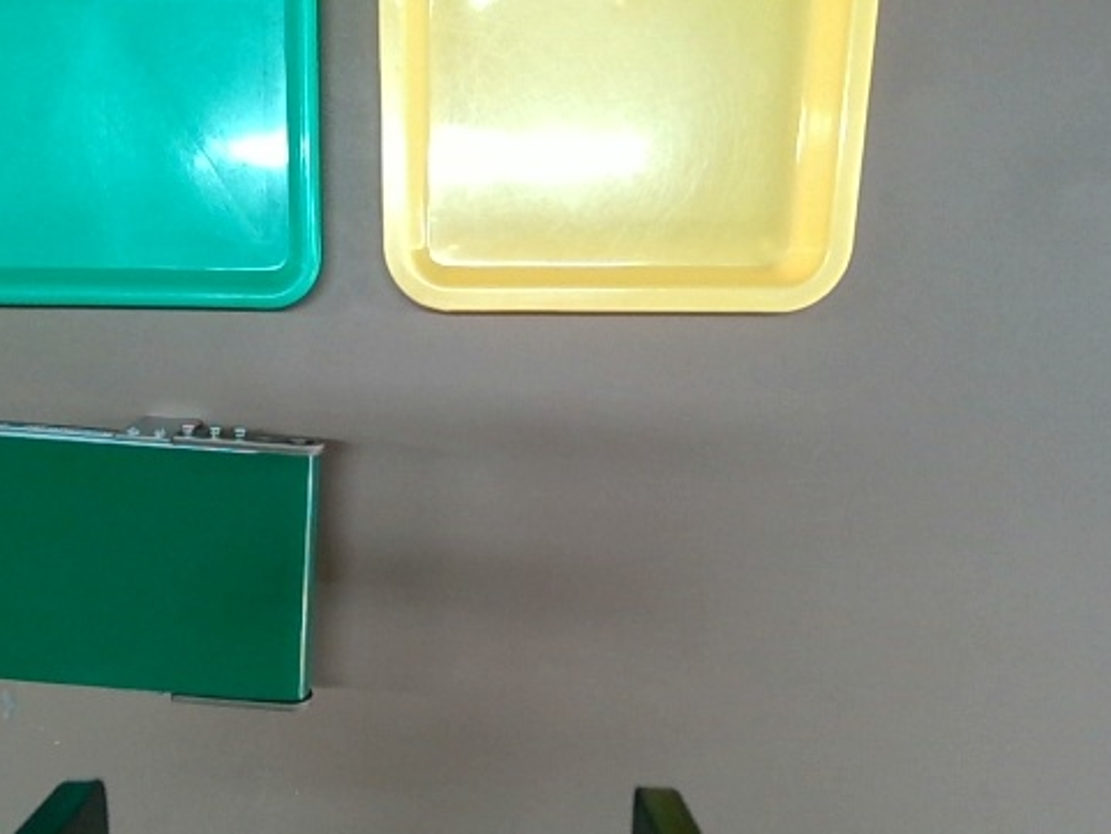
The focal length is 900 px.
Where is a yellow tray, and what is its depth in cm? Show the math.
Pixel: (624, 112)
Opposite edges: (384, 118), (865, 118)
Apparent size = 865 − 384 = 481 px
Physical size ≈ 26.5 cm
Distance from the camera = focal length × physical size ÷ apparent size = 900 × 26.5 ÷ 481 = 49.6 cm
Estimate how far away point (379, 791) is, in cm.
61.3
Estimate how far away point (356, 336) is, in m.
0.54
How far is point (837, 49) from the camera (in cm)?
48.6
